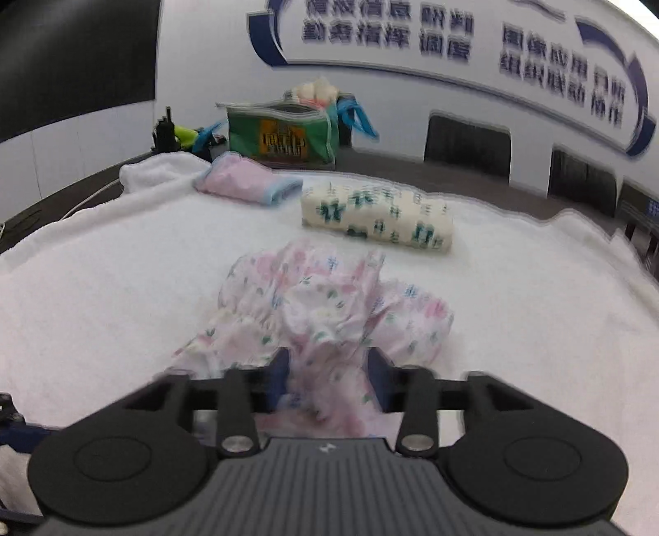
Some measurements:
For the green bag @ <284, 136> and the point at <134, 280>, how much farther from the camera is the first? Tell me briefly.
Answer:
382 millimetres, approximately.
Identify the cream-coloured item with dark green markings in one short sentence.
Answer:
It is a rolled-up piece of fabric.
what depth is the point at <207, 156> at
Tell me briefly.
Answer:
Its depth is about 739 millimetres.
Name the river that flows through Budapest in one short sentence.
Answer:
The Danube flows through Budapest.
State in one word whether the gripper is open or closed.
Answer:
Open
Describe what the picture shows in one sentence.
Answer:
A black two-fingered gripper faces a table covered in white cloth, with a crumpled pink floral fabric in front, rolled fabrics and a green bag behind it, and dark chairs and a wall with Chinese lettering in the background.
